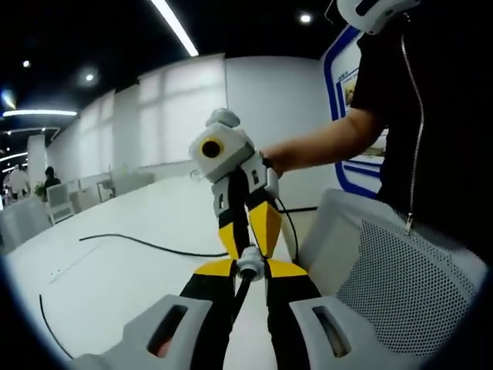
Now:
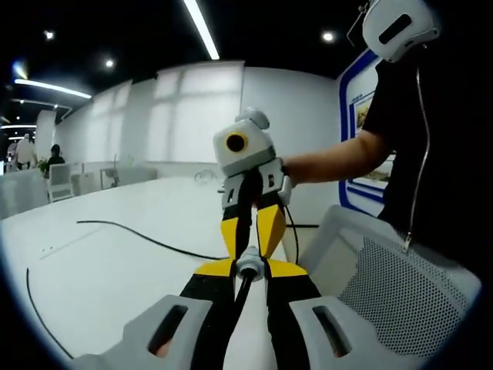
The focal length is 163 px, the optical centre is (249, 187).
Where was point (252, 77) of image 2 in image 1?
[234, 68]
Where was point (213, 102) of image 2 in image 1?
[199, 98]
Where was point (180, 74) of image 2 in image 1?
[162, 75]
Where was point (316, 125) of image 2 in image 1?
[306, 107]
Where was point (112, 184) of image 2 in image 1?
[111, 195]
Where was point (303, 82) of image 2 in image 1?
[287, 66]
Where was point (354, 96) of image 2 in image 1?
[340, 74]
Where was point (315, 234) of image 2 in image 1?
[314, 219]
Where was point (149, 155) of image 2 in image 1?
[143, 160]
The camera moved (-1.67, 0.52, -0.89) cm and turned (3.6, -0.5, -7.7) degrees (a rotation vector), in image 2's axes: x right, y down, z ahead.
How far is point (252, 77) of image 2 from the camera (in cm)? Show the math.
Same point in image 1: (234, 68)
Lens distortion: too large to triangulate
Depth by eye ≈ 217.5 cm
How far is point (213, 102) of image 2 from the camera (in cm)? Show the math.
Same point in image 1: (199, 98)
Lens distortion: too large to triangulate
Depth by eye ≈ 229.4 cm
